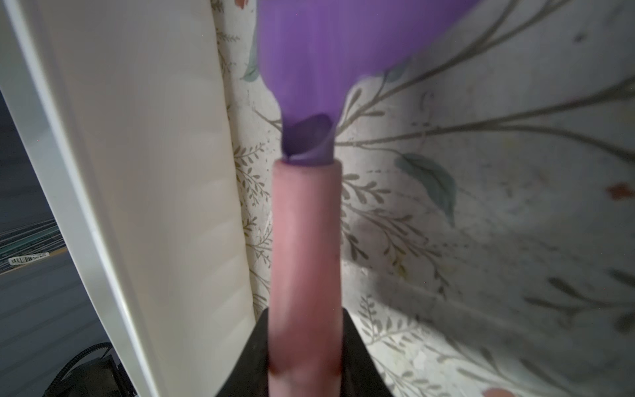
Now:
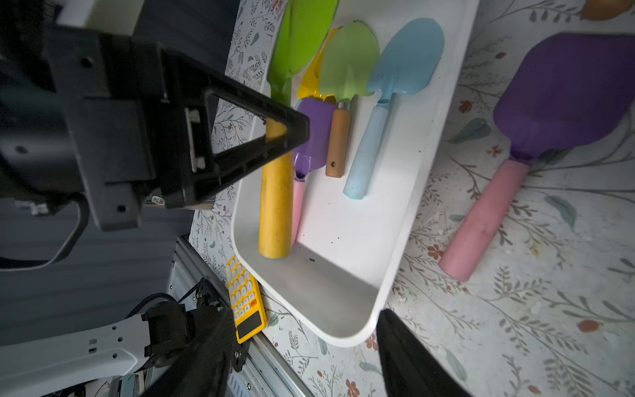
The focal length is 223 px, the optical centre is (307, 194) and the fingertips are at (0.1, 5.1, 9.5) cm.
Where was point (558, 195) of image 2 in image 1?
[416, 151]
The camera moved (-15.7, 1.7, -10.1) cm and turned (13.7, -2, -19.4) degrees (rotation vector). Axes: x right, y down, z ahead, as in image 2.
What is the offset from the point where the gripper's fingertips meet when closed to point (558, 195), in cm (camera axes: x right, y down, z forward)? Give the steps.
Same point in image 1: (416, 151)
Lens distortion: small
Without the rotation = (416, 151) rotated by (-13.7, 2, 19.4) degrees = (425, 244)
Shift in x = 425 - 558 = -133 px
Pixels from centre = 425 - 307 = 118 px
Depth = (focal length · move right - pixels from centre · move ahead) / shift = (223 · (-15.7) - 118 · (-10.1)) / (-133) = (-3501.1 - (-1191.8)) / (-133) = -2309.3 / (-133) = 17.4 cm
Right of the camera = (x - centre x) · depth / focal length = (558 - 307) · 17.4 / 223 = 19.6 cm
Down from the camera = (y - centre y) · depth / focal length = (195 - 194) · 17.4 / 223 = 0.1 cm
Offset = (right, down, depth) - fingertips = (19.6, 0.1, 17.4) - (0.1, 5.1, 9.5) = (19.5, -5.0, 7.9) cm
Would closing now pinch that exact spot? no
